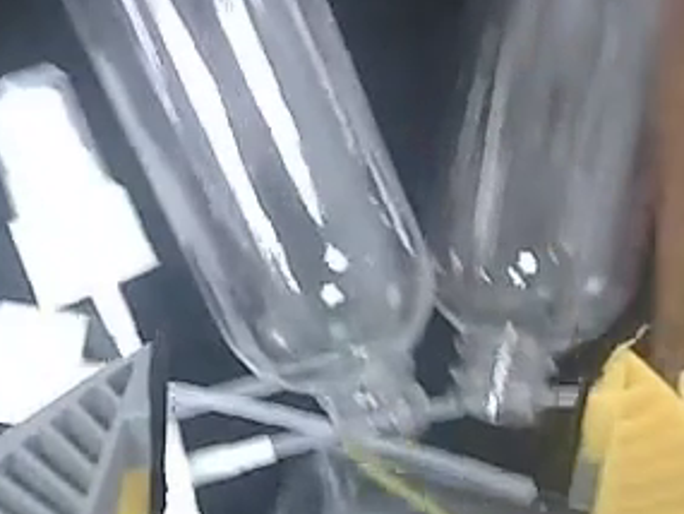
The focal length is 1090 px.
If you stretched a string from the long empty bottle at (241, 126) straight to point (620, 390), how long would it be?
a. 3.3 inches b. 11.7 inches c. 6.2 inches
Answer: a
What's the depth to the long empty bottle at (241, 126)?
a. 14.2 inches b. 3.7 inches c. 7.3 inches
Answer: c
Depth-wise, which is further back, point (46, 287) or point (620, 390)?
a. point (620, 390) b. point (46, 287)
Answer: b
